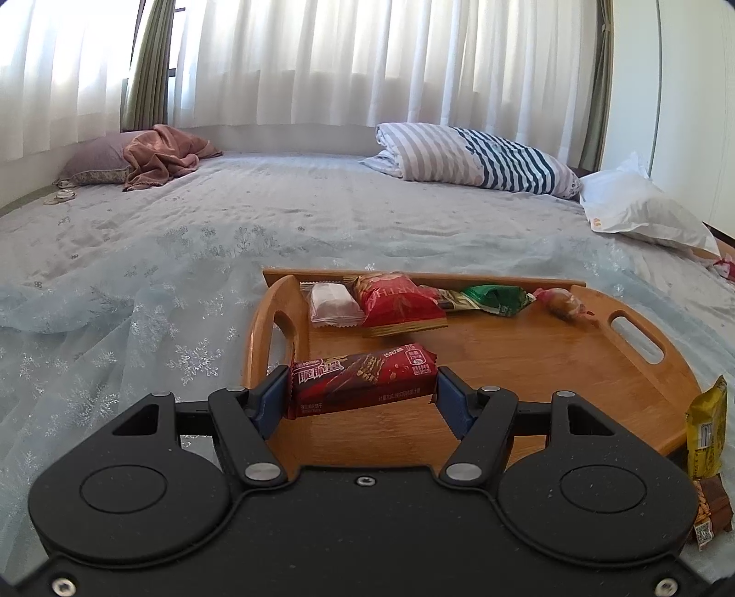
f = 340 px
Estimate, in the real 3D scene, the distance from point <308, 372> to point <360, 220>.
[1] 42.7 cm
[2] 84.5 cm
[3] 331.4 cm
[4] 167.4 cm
[1]
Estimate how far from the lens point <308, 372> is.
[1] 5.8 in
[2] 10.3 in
[1]
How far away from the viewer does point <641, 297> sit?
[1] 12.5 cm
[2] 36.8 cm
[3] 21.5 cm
[2]
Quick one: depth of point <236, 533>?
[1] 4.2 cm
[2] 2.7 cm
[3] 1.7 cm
[1]
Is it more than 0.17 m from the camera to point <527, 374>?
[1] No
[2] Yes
[2]
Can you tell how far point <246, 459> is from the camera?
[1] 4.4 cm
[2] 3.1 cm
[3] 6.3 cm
[3]
